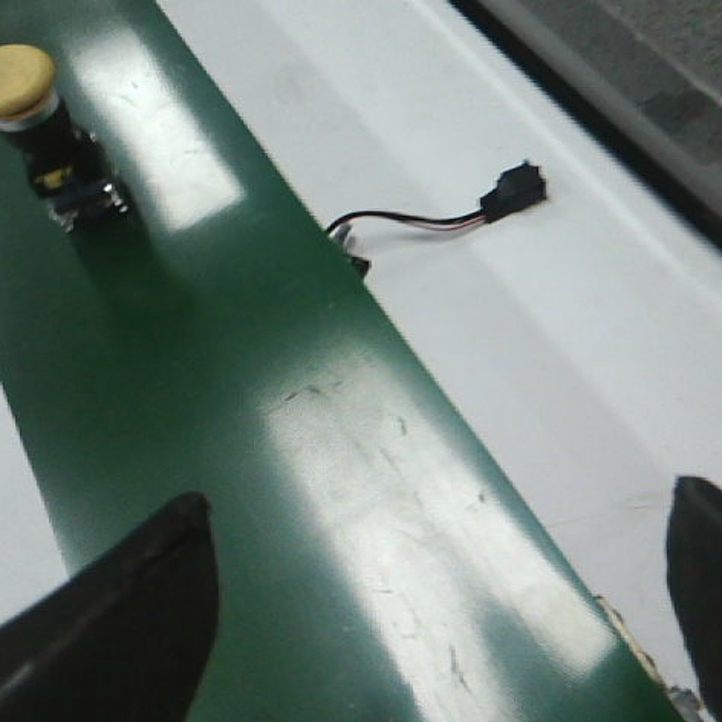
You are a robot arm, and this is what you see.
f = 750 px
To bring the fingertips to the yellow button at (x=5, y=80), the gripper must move 6.2 inches to the left, 2.4 inches up and 7.3 inches forward.
